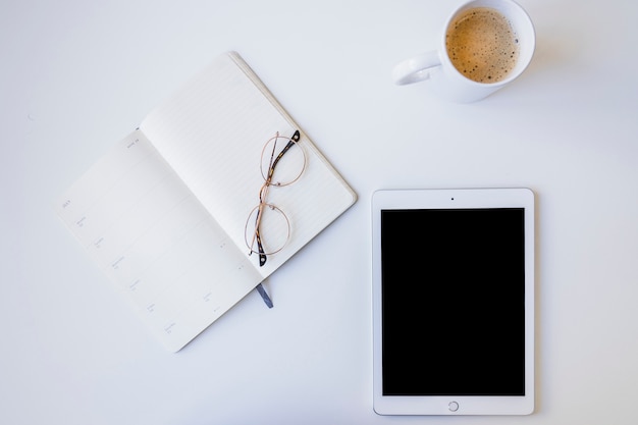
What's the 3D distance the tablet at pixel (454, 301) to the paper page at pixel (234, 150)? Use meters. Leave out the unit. 0.283
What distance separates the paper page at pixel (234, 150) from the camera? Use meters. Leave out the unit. 0.721
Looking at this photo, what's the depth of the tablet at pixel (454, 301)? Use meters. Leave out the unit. 0.709
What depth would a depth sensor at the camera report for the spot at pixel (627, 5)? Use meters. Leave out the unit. 0.710
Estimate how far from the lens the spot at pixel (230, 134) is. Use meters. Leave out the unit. 0.721
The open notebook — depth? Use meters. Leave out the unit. 0.725
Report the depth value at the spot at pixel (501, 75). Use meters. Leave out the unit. 0.658
